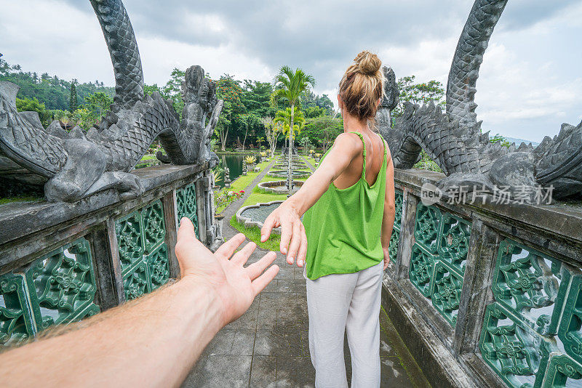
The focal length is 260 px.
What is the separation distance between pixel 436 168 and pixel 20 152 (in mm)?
11324

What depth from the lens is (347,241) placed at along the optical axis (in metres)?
1.62

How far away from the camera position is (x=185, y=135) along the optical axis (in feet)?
11.5

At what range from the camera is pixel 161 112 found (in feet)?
9.03

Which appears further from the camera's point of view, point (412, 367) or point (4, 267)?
point (412, 367)

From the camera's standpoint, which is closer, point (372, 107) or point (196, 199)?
point (372, 107)

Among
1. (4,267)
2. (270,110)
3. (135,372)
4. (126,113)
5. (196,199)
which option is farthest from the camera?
(270,110)

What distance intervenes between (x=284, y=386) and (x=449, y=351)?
135cm

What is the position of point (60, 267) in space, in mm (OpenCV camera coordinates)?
(-1395, 442, 1588)

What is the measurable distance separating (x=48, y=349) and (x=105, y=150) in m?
1.70

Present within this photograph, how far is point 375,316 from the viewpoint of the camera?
1.78m

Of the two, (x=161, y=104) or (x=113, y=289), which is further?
(x=161, y=104)

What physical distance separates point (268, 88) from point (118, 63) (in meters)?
40.7

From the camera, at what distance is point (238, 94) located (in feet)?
126

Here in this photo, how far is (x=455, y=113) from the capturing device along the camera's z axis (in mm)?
2879

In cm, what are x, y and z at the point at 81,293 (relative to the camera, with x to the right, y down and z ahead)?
(-143, 68, 180)

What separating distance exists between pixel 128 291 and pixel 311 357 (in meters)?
1.66

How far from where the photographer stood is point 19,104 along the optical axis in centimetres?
2936

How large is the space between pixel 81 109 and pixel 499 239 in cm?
4615

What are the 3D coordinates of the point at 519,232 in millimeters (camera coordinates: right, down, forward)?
(1361, 232, 1569)

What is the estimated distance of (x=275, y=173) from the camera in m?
18.2

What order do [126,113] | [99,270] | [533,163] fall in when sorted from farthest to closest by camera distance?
1. [126,113]
2. [99,270]
3. [533,163]

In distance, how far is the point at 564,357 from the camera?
1.36 meters
